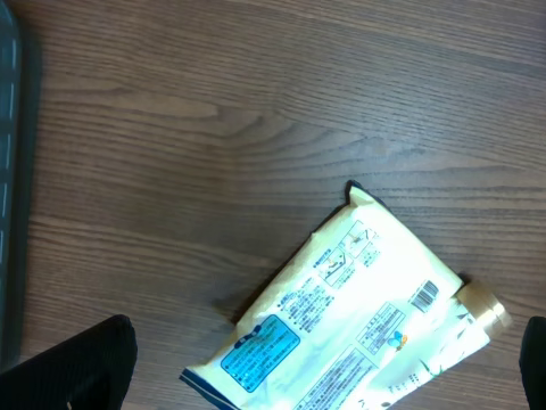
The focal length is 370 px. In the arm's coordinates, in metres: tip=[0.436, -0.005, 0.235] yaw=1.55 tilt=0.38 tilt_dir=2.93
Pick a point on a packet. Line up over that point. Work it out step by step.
Packet: at (364, 320)
Going straight down, the gripper lands at: (300, 220)
Offset right in the picture: about 0.053 m
Offset up in the picture: about -0.079 m
Picture right, in the arm's axes = (cos(yaw), sin(yaw)) = (cos(1.55), sin(1.55)) = (0.021, 1.000)
Picture up, in the arm's axes = (-sin(yaw), cos(yaw)) = (-1.000, 0.021)
Move = offset right * picture right + offset up * picture up = 0.053 * (0.021, 1.000) + (-0.079) * (-1.000, 0.021) = (0.080, 0.051) m
Target = tip + move = (0.436, -0.005) + (0.080, 0.051) = (0.516, 0.046) m
Length of the move = sqrt(0.080^2 + 0.051^2) = 0.095 m
Already lined up (within 0.02 m)? 0.095 >= 0.02, so no
